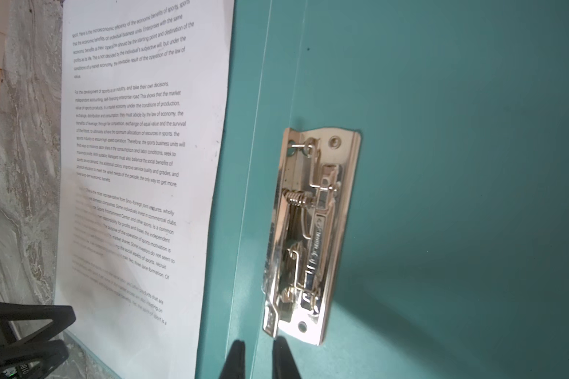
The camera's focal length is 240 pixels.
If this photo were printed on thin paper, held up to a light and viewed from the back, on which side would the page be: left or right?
right

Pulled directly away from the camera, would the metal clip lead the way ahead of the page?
no

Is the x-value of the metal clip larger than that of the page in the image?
yes

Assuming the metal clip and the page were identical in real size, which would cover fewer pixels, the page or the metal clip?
the page

